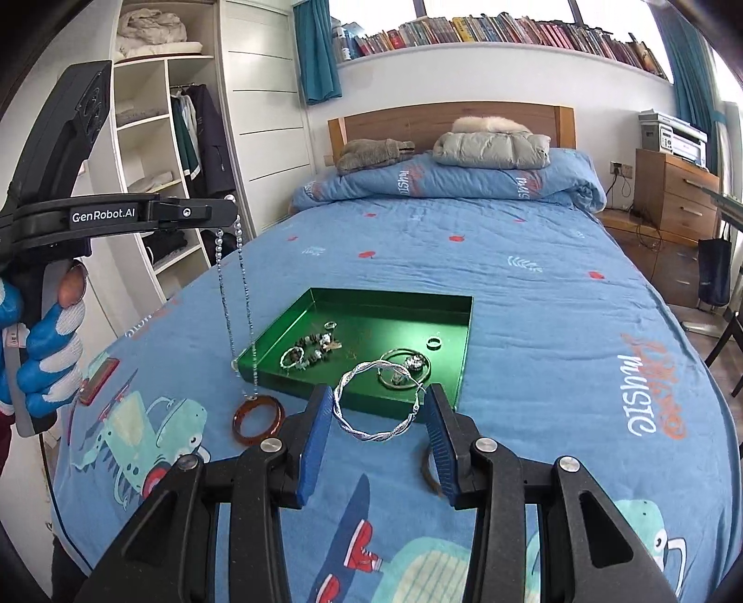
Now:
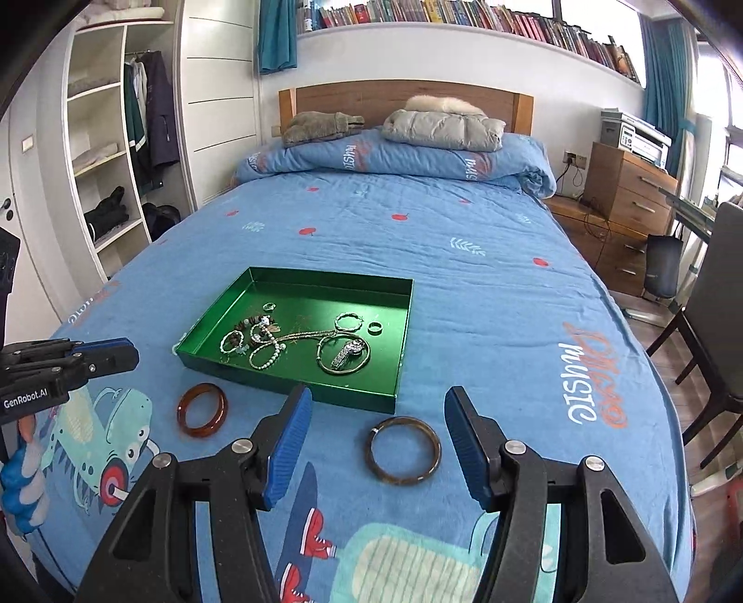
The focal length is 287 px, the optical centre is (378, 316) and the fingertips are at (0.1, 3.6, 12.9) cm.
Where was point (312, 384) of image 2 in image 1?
[371, 397]
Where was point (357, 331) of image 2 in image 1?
[417, 347]
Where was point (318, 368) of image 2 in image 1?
[379, 383]
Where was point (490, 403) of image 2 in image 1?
[551, 416]
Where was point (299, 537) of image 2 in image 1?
[344, 548]
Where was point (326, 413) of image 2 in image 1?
[384, 426]
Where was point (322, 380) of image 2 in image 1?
[382, 394]
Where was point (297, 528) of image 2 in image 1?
[344, 539]
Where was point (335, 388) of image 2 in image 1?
[395, 401]
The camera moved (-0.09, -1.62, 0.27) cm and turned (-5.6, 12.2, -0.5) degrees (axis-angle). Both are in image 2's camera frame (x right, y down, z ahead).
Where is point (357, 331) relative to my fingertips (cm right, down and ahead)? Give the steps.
In image 1: (417, 347)
Lens distortion: small
Without the rotation = (417, 347) rotated by (5.6, -12.2, 0.5) degrees = (355, 319)
Parallax in y = 319 − 331 = -12 px
Pixels from centre = 319 − 316 = 3 px
Depth = (focal length × move down − pixels from centre × move ahead) / parallax = (287 × (-1.62) − 3 × 0.27) / (-12) = (-464.94 − 0.81) / (-12) = -465.75 / (-12) = 38.8 cm
Right of the camera = (x − centre x) × depth / focal length = (357 − 378) × 38.8 / 287 = -2.8 cm
Down from the camera = (y − centre y) × depth / focal length = (331 − 316) × 38.8 / 287 = 2.0 cm
From the fingertips = (right, down, depth) − fingertips = (-2.8, 2.0, 38.8) − (0.1, 3.6, 12.9) = (-2.9, -1.6, 25.9) cm
Between the fingers? no
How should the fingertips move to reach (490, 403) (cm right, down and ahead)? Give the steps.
In image 1: (551, 416)
Lens distortion: too large to triangulate
Estimated depth ≈ 30.4 cm
Right of the camera ≈ 13.0 cm
Down from the camera ≈ 10.2 cm
From the fingertips = (right, down, depth) − fingertips = (13.0, 10.2, 30.4) − (0.1, 3.6, 12.9) = (12.9, 6.6, 17.5) cm
Between the fingers? no
